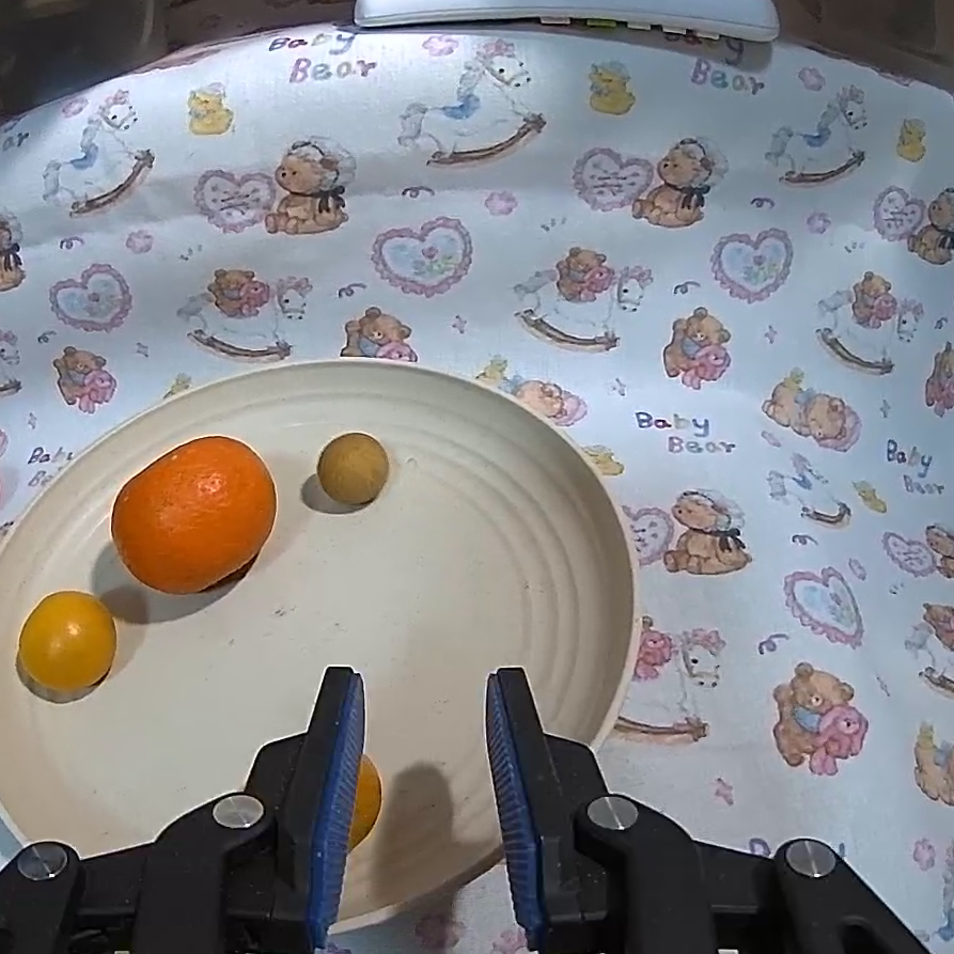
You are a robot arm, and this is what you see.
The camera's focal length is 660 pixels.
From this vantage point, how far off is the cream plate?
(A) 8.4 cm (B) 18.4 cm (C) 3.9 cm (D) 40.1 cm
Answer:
(B) 18.4 cm
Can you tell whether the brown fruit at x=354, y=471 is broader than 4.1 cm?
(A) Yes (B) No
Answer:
(B) No
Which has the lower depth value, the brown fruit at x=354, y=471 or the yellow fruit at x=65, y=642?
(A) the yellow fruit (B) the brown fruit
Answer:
(A) the yellow fruit
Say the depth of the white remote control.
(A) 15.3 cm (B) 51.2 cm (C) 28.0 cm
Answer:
(A) 15.3 cm
